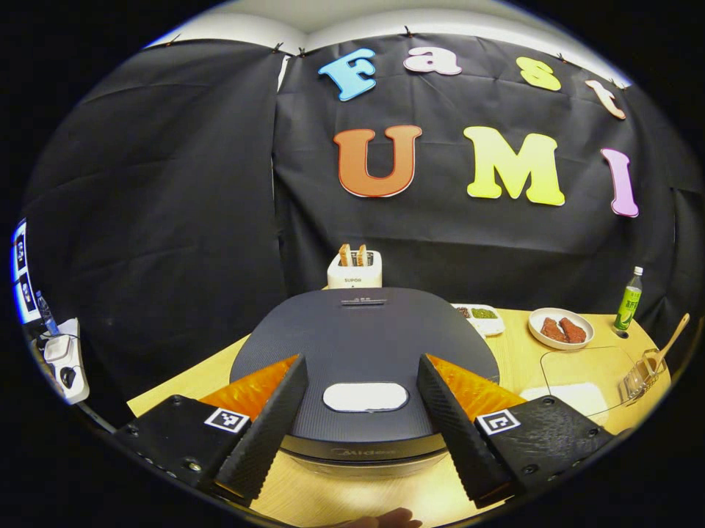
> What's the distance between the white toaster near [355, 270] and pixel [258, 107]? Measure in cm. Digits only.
82.4
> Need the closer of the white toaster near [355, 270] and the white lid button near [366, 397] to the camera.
white lid button
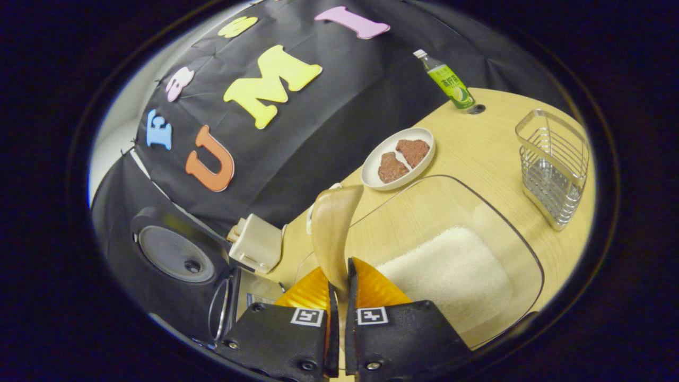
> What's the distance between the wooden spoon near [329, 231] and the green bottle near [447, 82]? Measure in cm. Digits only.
41.4
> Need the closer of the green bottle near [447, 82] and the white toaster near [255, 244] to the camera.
green bottle
